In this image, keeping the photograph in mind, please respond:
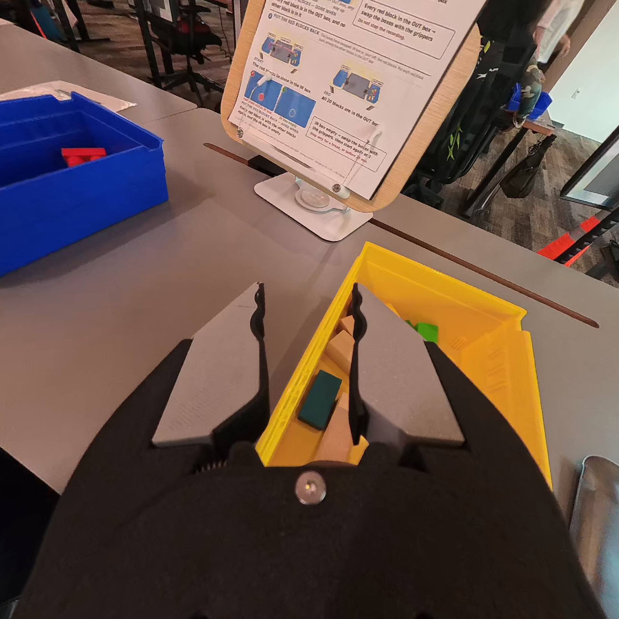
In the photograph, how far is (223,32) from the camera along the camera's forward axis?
357.9 centimetres

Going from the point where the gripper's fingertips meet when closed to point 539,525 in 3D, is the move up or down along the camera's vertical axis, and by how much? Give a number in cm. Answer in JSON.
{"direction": "down", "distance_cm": 5.5}

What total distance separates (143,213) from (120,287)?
164 mm

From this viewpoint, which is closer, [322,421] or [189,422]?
[189,422]

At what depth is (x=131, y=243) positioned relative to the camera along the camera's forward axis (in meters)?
0.400

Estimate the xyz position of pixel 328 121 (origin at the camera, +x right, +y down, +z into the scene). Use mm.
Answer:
(27, -271, 375)

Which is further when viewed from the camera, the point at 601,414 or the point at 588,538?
the point at 601,414

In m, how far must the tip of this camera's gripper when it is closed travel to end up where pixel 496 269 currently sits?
0.545

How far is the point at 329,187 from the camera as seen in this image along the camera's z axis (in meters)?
0.377

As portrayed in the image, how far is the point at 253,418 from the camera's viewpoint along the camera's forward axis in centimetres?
7.0

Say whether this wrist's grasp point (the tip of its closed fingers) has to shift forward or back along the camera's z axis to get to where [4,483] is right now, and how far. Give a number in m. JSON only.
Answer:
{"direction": "forward", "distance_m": 0.107}

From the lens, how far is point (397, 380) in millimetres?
77

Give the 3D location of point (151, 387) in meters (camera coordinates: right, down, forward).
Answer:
(-0.045, 0.022, 0.074)

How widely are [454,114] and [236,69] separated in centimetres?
142.3

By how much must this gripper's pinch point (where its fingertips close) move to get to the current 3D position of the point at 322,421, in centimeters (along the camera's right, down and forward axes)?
(1.4, 13.5, 12.5)

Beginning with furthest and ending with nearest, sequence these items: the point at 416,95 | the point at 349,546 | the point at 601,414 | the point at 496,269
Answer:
the point at 496,269
the point at 601,414
the point at 416,95
the point at 349,546

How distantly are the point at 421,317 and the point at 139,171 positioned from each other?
47.8cm

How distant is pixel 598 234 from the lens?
0.623m

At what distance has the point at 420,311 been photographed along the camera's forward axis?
373mm

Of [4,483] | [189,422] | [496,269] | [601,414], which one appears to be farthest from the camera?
[496,269]

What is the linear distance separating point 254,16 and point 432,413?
0.572m

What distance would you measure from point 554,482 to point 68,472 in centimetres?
50.8

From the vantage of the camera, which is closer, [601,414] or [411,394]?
[411,394]

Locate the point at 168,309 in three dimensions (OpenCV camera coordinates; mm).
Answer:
(-187, 1, 345)

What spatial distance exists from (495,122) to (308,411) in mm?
2017

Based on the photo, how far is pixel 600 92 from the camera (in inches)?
163.84

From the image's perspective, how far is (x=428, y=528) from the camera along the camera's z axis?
45 mm
